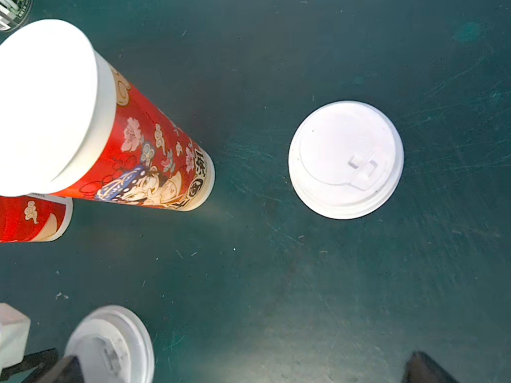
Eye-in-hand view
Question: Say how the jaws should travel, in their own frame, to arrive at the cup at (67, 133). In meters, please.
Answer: 0.083 m to the left; 0.037 m up; 0.093 m forward.

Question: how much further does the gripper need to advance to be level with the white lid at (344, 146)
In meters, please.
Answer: 0.195 m.

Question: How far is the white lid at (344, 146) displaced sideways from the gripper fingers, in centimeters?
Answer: 8.5 cm to the right.

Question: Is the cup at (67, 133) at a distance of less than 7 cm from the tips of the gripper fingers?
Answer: No.

